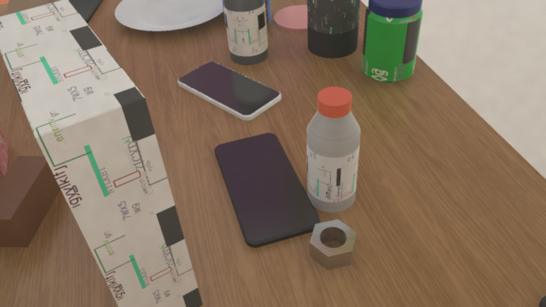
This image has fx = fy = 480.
I'd like to know which is nearer the camera: the phone located at (x=265, y=190) or the bottle located at (x=333, y=151).
=> The bottle.
Given the block located at (x=25, y=200) and the point at (x=75, y=213), return the one farther from the camera.
=> The block located at (x=25, y=200).
Which object lies further away from the lens, the point at (x=172, y=229) or the nut located at (x=334, y=234)?
=> The nut located at (x=334, y=234).
Estimate, in the real 3D scene, the distance from the bottle located at (x=333, y=151) to the phone located at (x=265, y=190).
=> ~0.10 metres.
So how far away from us is the point at (x=163, y=222) in this picture?
=> ~0.33 metres.
Depth reading at the point at (x=201, y=86)?
=> ~0.66 metres.
